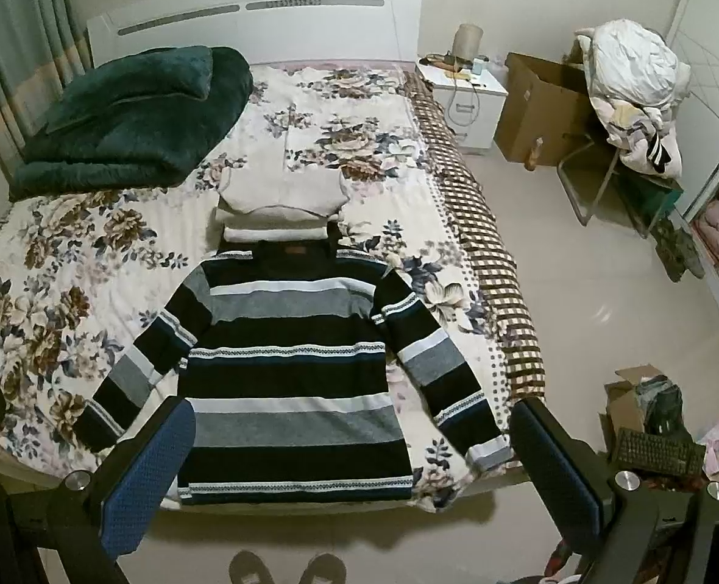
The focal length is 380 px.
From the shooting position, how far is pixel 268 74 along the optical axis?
60.56 inches

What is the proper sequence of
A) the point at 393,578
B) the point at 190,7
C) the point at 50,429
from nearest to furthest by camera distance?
the point at 50,429
the point at 393,578
the point at 190,7

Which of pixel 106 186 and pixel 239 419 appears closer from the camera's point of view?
pixel 239 419

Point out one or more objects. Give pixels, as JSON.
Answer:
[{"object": "keyboard", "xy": [660, 450]}]

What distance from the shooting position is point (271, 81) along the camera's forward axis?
149.2 centimetres

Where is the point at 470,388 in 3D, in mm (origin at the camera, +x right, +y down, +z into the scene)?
(221, 191, 710)

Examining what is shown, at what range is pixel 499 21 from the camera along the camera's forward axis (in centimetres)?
160.4

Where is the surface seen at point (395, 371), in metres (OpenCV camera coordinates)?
(0.072, 0.161, 0.746)

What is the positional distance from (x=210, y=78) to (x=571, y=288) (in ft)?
5.946

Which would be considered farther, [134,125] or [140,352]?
[134,125]

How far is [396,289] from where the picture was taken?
2.703 feet

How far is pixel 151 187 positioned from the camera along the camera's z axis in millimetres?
1054

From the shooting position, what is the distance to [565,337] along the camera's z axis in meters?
1.402

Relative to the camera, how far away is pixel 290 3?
1452mm

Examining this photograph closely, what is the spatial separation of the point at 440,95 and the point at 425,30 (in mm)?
448

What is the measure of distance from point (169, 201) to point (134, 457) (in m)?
1.118

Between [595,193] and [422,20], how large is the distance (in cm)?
144.7

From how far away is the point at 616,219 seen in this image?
187.8 centimetres
